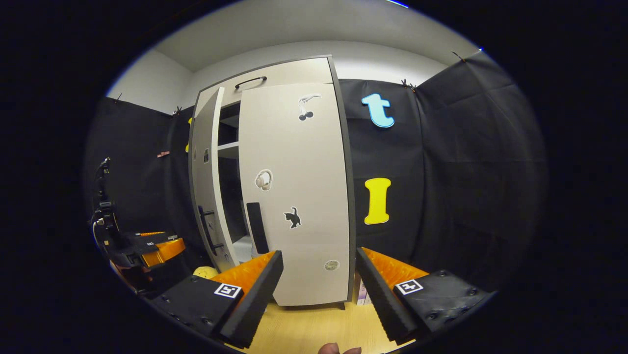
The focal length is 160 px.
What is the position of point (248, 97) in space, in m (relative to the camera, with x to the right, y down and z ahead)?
(-0.200, -0.283, 0.378)

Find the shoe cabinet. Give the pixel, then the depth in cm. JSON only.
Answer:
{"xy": [289, 73], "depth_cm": 38.2}

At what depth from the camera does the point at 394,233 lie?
948 mm

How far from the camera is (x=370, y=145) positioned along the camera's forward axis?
0.93 m

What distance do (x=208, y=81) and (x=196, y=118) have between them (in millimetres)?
1246

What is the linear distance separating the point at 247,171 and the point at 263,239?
209 mm

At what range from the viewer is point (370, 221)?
0.95 meters

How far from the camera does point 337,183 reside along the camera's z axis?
387 millimetres

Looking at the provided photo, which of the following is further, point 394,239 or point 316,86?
point 394,239

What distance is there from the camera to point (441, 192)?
758 mm

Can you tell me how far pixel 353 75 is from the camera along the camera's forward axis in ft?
3.10

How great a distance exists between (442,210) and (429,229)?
20.2 cm

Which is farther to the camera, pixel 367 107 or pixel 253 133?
pixel 367 107

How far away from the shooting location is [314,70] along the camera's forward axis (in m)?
0.38

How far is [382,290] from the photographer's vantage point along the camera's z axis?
0.215 feet

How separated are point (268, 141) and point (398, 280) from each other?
40.2 centimetres

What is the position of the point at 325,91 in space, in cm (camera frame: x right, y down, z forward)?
(3.0, -28.5, 37.7)
